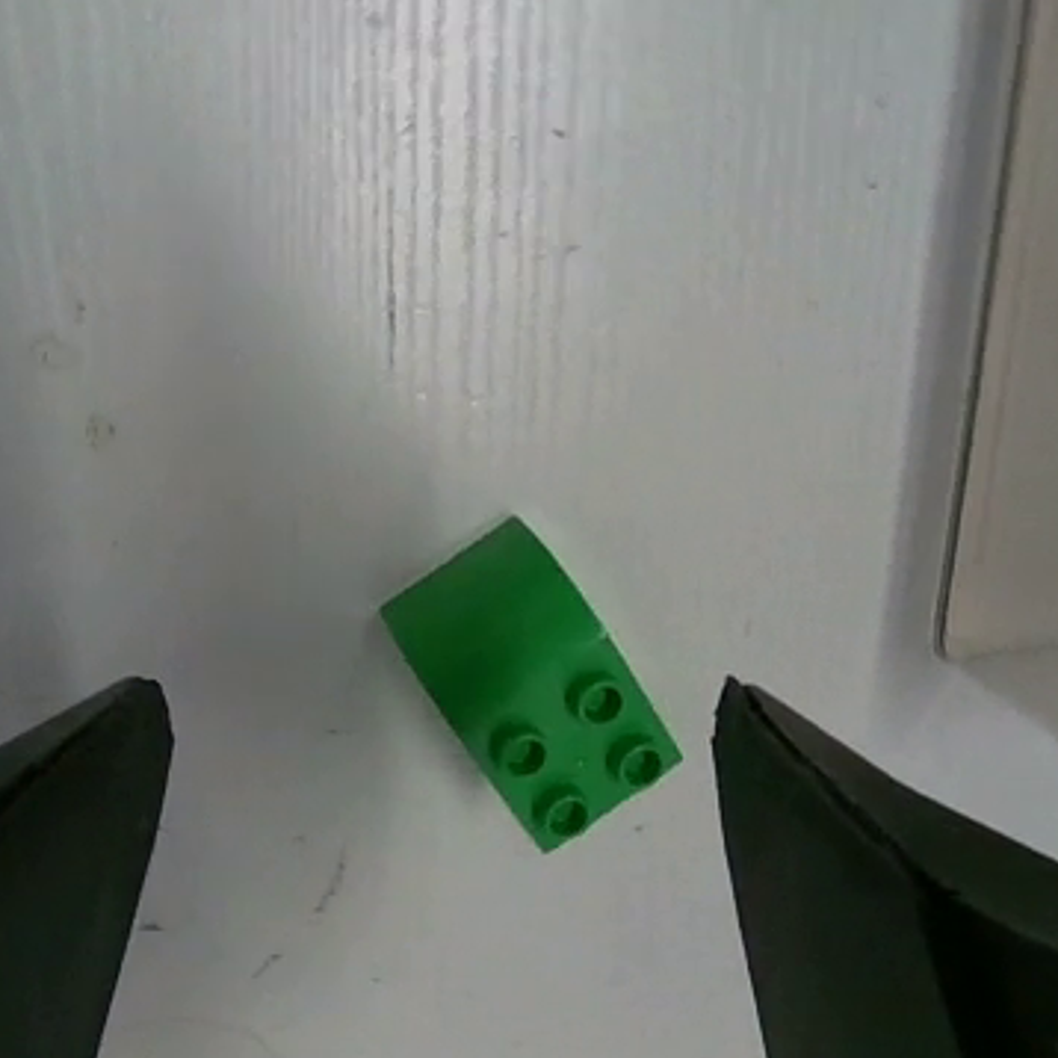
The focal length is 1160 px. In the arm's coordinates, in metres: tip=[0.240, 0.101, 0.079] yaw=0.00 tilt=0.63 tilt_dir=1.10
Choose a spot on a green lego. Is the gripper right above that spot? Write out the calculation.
Green lego: at (503, 639)
Going straight down, the gripper lands at: (334, 554)
Offset right in the image ≈ 0.024 m
Offset up in the image ≈ -0.010 m
Image right, in the arm's axes = (cos(yaw), sin(yaw)) = (cos(0.00), sin(0.00)) = (1.000, 0.000)
Image up, in the arm's axes = (-sin(yaw), cos(yaw)) = (0.000, 1.000)
Move = offset right · image right + offset up · image up = 0.024 · (1.000, 0.000) + (-0.010) · (0.000, 1.000) = (0.024, -0.010) m
New position = tip + move = (0.240, 0.101) + (0.024, -0.010) = (0.264, 0.091) m
Length of the move = √(0.024² + (-0.010)²) = 0.026 m
Lined up (within 0.02 m)? 0.026 ≥ 0.02, so no
